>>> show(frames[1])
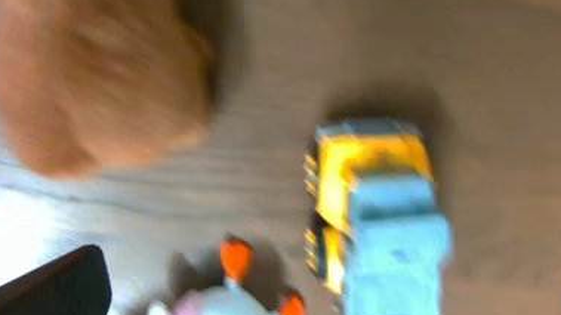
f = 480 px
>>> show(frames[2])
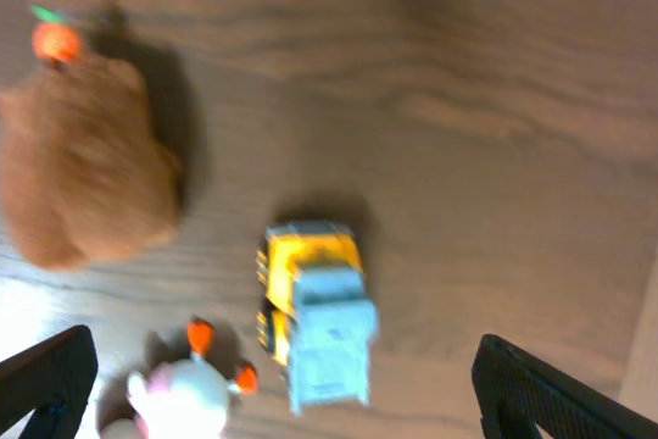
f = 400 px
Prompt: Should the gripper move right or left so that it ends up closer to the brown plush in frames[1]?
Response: Left.

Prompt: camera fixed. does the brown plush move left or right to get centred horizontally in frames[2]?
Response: Right.

